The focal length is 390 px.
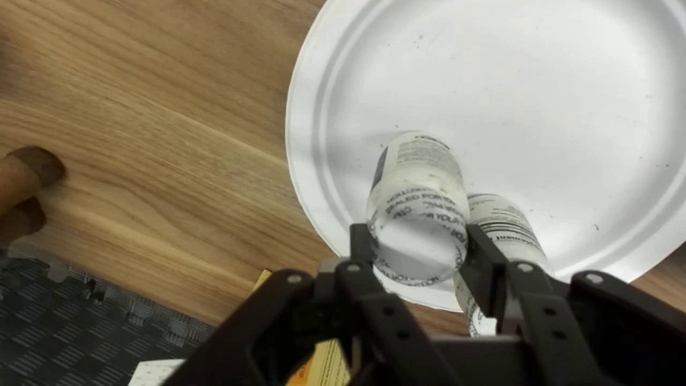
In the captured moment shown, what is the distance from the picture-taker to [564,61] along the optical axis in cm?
18.9

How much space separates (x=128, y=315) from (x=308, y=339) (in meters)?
0.490

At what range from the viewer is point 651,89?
0.606 feet

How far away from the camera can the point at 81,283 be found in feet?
1.704

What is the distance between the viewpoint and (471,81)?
20.1 cm

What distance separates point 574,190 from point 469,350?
165 millimetres

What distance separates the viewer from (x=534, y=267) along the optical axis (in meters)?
0.126

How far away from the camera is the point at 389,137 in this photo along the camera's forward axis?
22.1 cm

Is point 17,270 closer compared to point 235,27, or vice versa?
point 235,27

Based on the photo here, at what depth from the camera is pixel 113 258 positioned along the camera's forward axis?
0.308m

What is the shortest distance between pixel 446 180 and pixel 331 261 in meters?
0.062

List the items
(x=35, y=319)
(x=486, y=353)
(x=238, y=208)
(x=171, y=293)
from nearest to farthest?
(x=486, y=353) < (x=238, y=208) < (x=171, y=293) < (x=35, y=319)

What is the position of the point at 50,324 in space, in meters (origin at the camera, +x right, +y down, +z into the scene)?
(-0.337, 0.148, 0.450)

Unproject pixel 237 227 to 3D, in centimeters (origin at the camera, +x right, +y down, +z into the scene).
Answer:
(-7.4, 2.2, 27.3)

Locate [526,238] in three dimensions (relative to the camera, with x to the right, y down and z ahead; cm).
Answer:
(8.6, 2.0, 18.6)

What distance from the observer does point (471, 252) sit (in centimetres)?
15.2

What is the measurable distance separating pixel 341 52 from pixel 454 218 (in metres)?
0.099

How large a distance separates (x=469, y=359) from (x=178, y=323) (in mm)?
507

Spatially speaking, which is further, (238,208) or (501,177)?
(238,208)

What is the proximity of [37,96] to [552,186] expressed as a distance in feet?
1.041

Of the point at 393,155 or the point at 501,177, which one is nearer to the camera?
the point at 393,155

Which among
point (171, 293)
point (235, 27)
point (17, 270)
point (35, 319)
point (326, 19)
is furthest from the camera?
point (17, 270)

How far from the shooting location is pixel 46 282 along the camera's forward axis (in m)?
0.495
